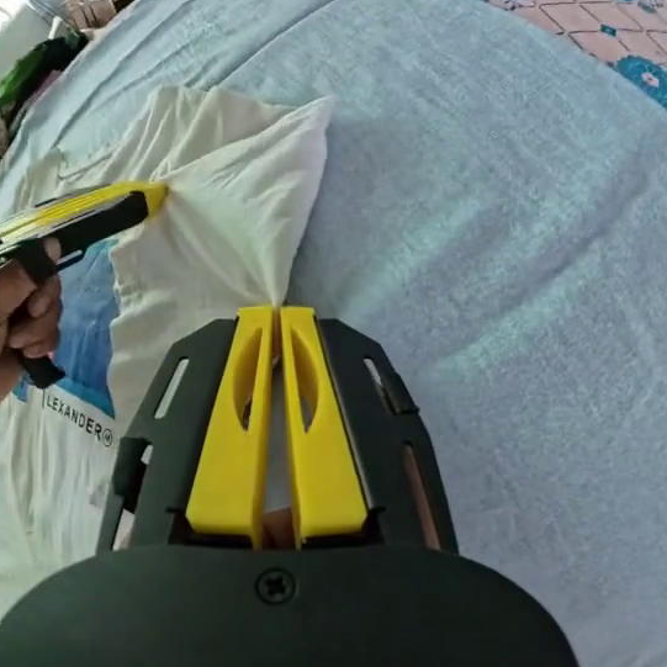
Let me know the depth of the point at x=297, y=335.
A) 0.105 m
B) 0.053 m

A

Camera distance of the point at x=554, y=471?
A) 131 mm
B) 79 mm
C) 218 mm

A

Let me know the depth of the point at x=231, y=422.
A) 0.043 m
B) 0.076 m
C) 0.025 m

B

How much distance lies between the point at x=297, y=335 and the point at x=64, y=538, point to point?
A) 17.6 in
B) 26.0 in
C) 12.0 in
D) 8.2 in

C

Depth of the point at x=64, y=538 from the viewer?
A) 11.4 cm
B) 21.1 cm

B

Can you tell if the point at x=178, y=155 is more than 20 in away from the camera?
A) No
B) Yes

A

